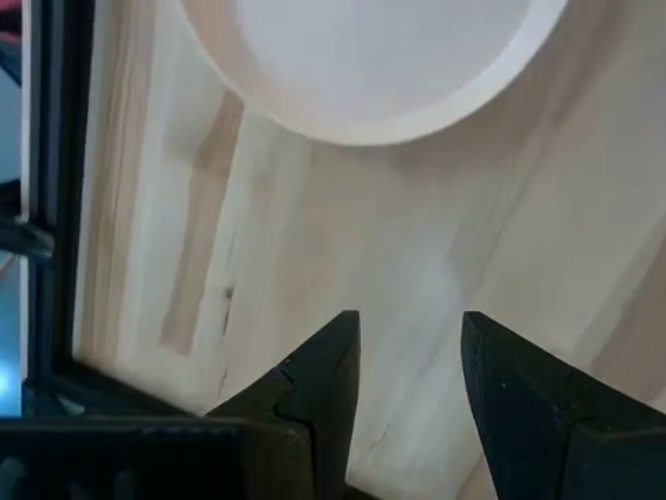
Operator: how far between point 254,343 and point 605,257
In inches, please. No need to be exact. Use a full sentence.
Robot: distance from point 254,343 to point 605,257 is roughly 9 inches
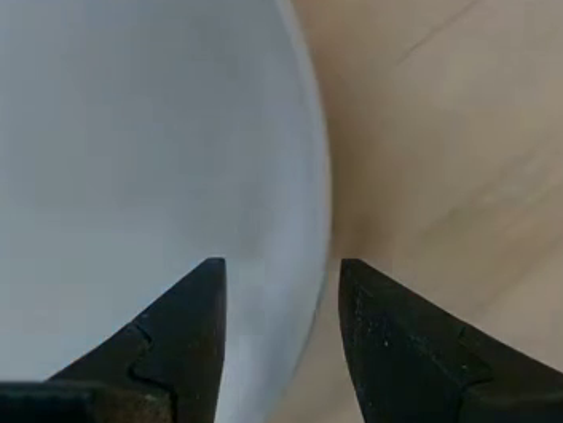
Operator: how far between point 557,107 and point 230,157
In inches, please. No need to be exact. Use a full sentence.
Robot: distance from point 557,107 to point 230,157 is roughly 3 inches
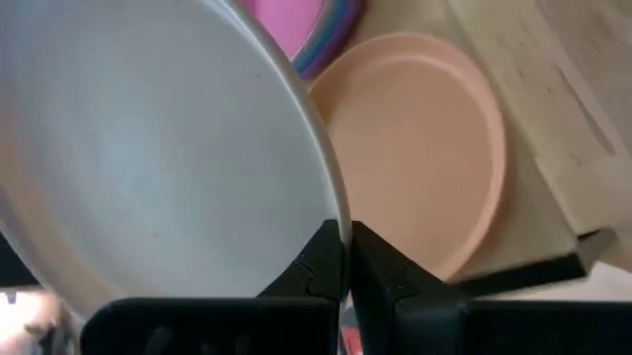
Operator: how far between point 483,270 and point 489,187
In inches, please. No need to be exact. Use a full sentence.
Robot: distance from point 483,270 to point 489,187 is roughly 2 inches
